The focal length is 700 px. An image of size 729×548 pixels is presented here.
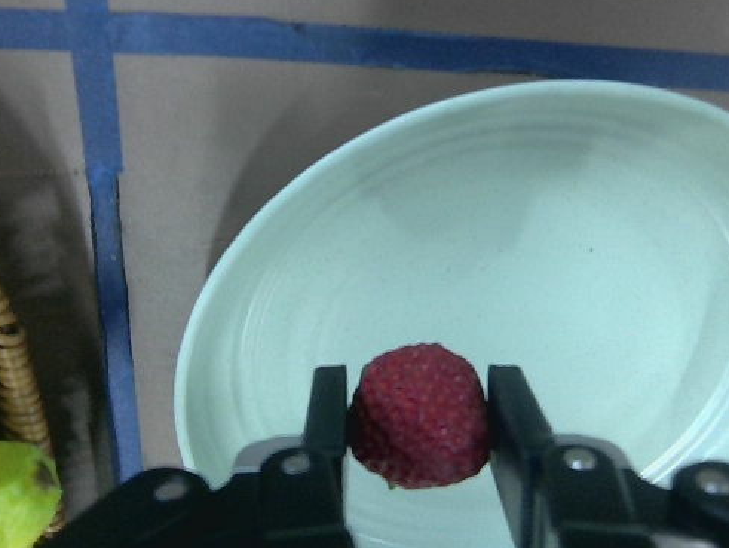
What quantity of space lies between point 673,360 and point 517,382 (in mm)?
101

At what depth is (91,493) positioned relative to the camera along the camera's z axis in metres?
0.243

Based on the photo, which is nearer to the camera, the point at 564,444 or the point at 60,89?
the point at 564,444

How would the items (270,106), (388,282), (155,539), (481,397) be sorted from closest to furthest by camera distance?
(155,539) → (481,397) → (270,106) → (388,282)

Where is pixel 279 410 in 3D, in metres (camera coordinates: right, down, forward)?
(-0.026, 0.041, 0.213)

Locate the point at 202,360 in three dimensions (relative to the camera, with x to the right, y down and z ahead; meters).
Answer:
(-0.044, 0.023, 0.189)

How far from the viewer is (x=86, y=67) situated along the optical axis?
16.9 centimetres

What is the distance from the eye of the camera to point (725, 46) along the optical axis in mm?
177

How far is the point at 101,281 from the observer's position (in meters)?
0.199

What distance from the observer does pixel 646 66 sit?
0.178 metres

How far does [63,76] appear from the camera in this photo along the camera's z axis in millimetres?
170

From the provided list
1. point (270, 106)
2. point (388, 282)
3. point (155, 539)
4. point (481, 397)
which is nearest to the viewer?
point (155, 539)

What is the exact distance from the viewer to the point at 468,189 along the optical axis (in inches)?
7.13

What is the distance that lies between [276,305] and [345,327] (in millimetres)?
23

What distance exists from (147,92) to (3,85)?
0.035m

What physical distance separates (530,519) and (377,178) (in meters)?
0.086

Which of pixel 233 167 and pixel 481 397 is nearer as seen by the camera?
pixel 481 397

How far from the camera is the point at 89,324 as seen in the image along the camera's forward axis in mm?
207

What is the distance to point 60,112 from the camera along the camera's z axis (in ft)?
0.571

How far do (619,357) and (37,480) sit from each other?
0.168 metres

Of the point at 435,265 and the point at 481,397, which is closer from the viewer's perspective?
the point at 481,397

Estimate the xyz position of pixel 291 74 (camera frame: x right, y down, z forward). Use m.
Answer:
(-0.018, -0.050, 0.172)

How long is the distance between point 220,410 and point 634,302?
4.99 inches
